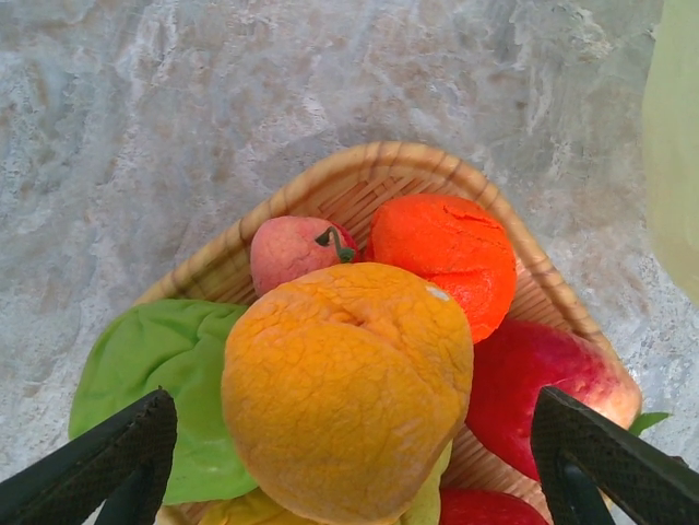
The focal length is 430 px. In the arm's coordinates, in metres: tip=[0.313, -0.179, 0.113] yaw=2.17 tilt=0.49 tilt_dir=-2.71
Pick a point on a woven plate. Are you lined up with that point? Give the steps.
Woven plate: pixel (345, 186)
Going straight down, the gripper lands at: (353, 408)
Offset right in the picture ~ 0.005 m
Offset up in the picture ~ 0.066 m
Picture right, in the arm's axes = (cos(yaw), sin(yaw)) = (cos(2.17), sin(2.17)) = (-0.564, 0.826)
Picture up, in the arm's axes = (-sin(yaw), cos(yaw)) = (-0.826, -0.564)
Move = offset right * picture right + offset up * picture up = 0.005 * (-0.564, 0.826) + 0.066 * (-0.826, -0.564) = (-0.057, -0.033) m
New position = tip + move = (0.313, -0.179) + (-0.057, -0.033) = (0.256, -0.212) m
Length of the move = sqrt((-0.057)**2 + (-0.033)**2) = 0.066 m
Lined up (within 0.02 m)? 0.066 >= 0.02, so no
